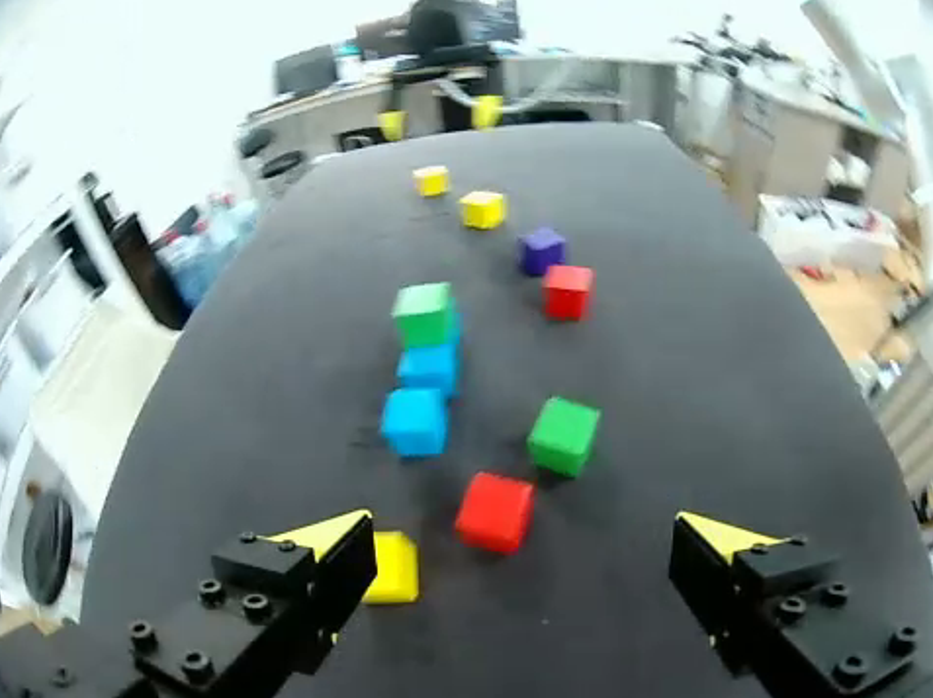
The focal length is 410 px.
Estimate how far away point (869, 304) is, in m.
1.445
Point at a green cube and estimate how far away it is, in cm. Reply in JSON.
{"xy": [562, 438], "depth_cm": 22.4}
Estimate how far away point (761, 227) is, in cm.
164.9
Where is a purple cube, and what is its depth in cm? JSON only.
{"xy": [544, 243], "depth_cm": 35.0}
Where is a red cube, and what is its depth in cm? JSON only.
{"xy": [495, 507], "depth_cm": 20.1}
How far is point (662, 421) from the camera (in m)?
0.259
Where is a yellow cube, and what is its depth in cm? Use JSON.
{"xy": [484, 208], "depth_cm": 41.3}
